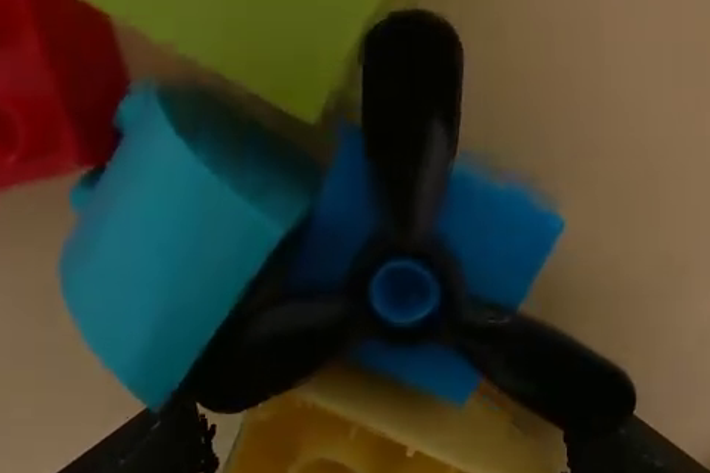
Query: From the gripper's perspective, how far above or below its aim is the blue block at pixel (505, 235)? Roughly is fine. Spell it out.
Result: Up by four centimetres.
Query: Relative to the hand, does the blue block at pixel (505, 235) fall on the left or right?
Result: Right.
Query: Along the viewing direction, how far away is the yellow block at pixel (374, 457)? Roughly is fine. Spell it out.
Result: Eight centimetres.
